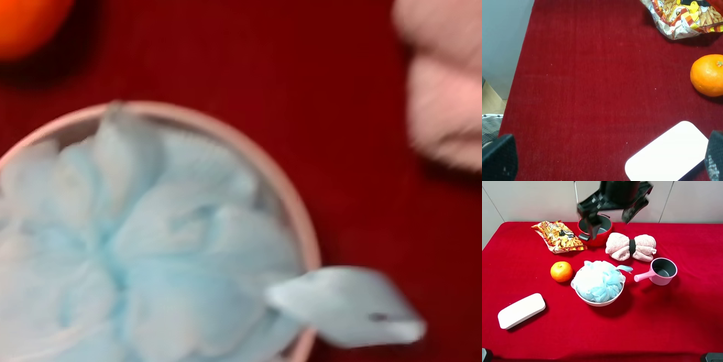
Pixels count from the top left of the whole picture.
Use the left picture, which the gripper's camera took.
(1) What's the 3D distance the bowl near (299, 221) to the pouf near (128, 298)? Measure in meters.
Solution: ~0.080 m
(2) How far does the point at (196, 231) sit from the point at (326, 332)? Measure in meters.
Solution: ~0.070 m
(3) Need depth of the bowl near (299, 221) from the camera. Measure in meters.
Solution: ~0.277 m
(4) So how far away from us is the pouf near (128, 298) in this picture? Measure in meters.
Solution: ~0.237 m
